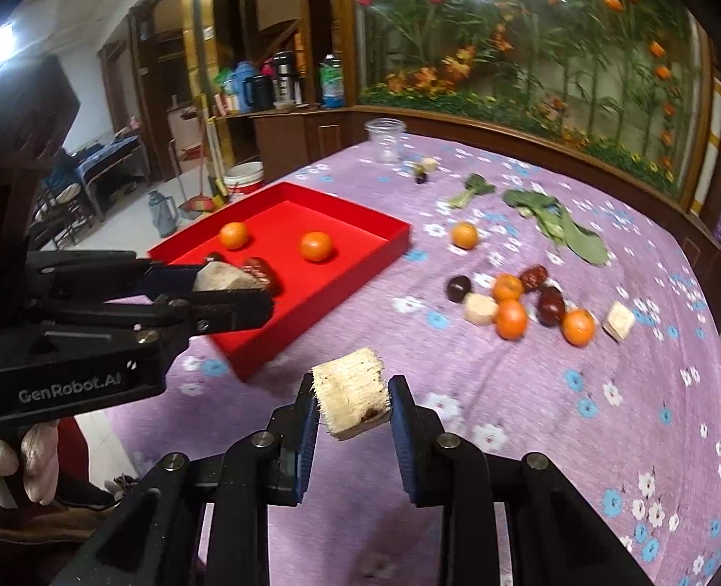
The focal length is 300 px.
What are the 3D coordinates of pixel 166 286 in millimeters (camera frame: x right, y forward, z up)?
(-98, 129, 4)

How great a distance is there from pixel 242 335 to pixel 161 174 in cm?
383.8

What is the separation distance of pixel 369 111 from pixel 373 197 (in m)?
1.180

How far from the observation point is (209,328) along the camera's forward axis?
0.104 metres

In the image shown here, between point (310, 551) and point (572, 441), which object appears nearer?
point (310, 551)

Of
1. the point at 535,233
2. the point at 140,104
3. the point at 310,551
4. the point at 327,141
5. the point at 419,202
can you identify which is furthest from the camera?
the point at 140,104

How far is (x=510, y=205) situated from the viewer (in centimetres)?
43.8

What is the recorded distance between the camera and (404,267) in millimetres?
319

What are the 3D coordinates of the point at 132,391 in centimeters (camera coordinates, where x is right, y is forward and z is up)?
(-6.0, 5.9, -2.5)

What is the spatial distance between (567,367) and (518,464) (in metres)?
0.210

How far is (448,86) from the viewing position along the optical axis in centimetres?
112.5

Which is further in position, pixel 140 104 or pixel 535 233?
pixel 140 104

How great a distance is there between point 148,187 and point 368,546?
412.2cm

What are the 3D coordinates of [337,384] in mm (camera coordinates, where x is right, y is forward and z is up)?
(-8, 103, -33)

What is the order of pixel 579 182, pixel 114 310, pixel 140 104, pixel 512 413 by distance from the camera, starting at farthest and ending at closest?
pixel 140 104
pixel 579 182
pixel 512 413
pixel 114 310

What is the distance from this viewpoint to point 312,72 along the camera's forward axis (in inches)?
52.11

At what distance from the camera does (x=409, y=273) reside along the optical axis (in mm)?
312

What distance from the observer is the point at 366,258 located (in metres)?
0.279

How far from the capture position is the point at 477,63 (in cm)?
97.4

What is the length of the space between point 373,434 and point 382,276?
0.553ft

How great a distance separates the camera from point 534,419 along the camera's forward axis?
186 millimetres

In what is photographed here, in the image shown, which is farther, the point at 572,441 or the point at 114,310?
the point at 572,441

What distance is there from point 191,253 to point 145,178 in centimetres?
399.7
